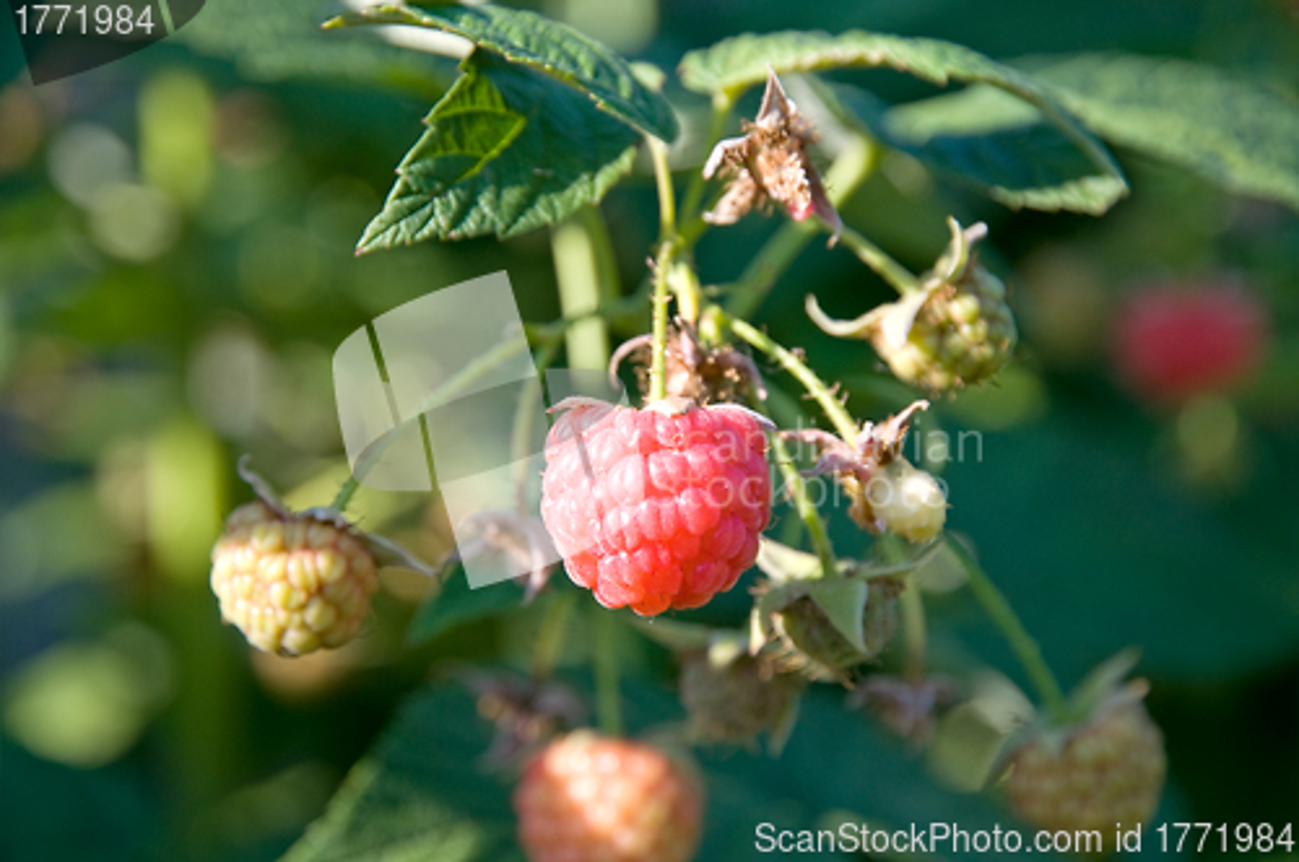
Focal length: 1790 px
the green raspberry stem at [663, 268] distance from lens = 14 cm
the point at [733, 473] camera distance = 14 cm
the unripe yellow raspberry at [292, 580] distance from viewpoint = 15 cm
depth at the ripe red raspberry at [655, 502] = 14 cm
